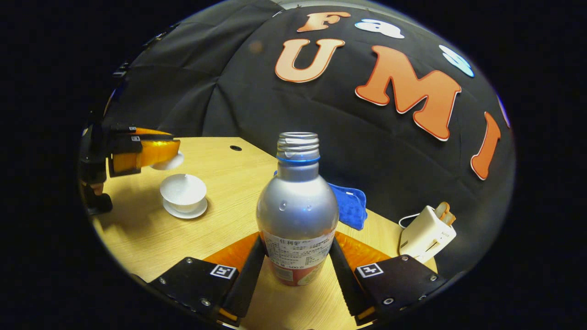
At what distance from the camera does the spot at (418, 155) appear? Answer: Roughly 0.381 metres from the viewpoint.
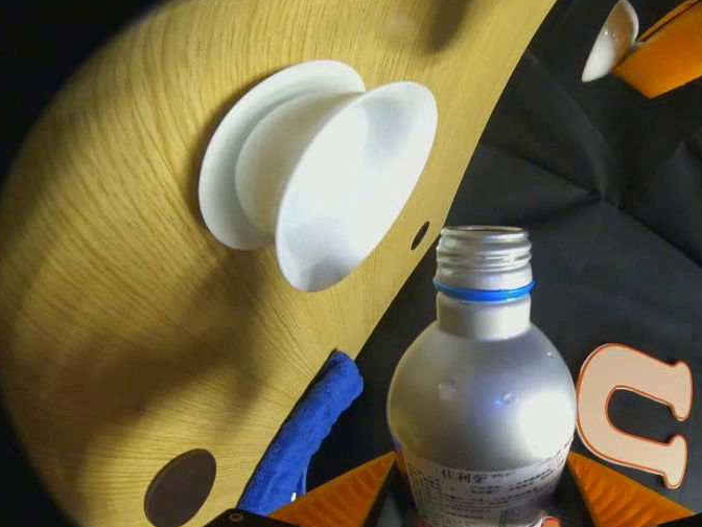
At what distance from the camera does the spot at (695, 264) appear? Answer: Roughly 0.543 metres from the viewpoint.
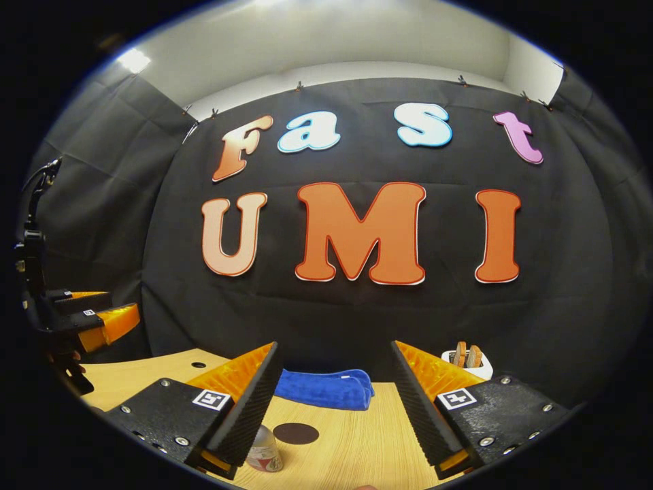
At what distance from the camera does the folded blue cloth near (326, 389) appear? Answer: Roughly 0.548 metres from the viewpoint.
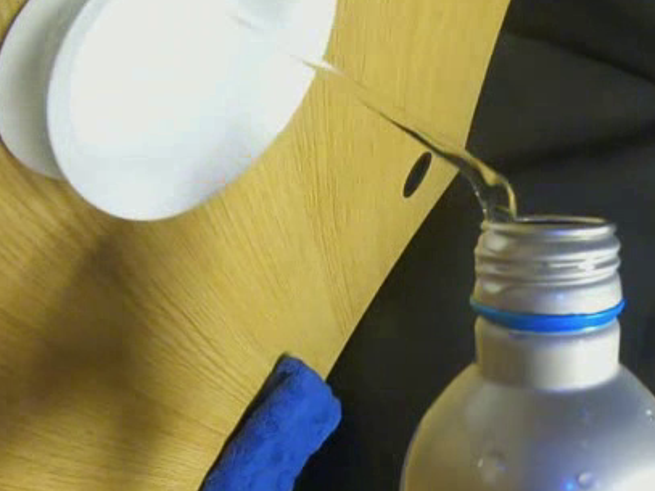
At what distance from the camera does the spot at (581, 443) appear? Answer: Roughly 0.066 metres from the viewpoint.
